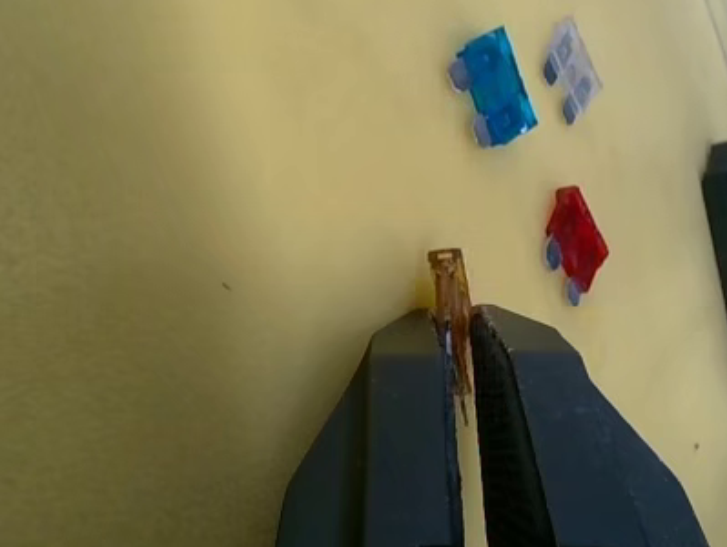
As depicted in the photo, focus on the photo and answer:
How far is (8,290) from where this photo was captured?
63 millimetres

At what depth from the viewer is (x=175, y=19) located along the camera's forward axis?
3.16 inches

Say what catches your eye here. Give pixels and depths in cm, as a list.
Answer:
- orange fuse [449,318]: 10.2 cm

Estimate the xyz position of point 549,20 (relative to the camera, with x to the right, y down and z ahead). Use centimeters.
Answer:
(4.2, -5.7, 16.0)

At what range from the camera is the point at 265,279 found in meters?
0.083

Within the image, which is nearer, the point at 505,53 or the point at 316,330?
the point at 316,330

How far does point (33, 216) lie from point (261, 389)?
0.029m

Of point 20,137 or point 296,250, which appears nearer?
point 20,137

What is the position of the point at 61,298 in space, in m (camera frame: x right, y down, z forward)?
(-0.028, 0.002, 0.066)

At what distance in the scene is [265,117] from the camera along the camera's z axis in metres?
0.088

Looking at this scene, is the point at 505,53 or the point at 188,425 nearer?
the point at 188,425

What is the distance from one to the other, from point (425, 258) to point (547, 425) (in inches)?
1.71

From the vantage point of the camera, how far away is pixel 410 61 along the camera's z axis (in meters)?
0.114

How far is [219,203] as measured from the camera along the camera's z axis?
0.081 m

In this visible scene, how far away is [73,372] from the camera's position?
0.218ft

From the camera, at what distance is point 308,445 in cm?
8.3

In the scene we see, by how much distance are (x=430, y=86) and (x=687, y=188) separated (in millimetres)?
154
